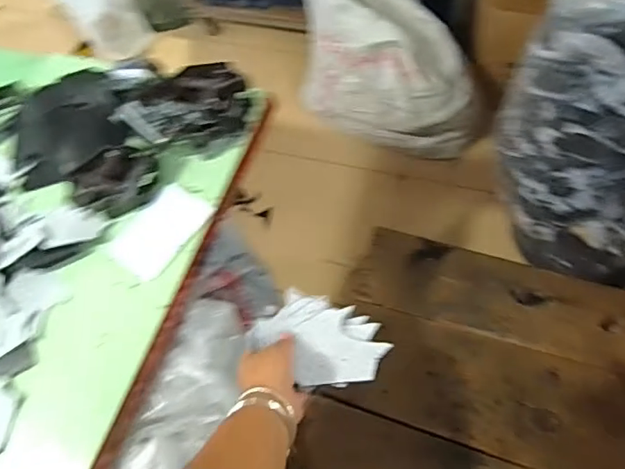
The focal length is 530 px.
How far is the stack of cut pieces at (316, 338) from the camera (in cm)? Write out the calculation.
Edges: (273, 313), (373, 380)
Real size ≈ 13.9 cm
Size in pixels = √((373 − 273)² + (380 − 313)²) = 120 px
Distance = focal length × real size / size in pixels = 530 × 13.9 / 120 = 61.4 cm
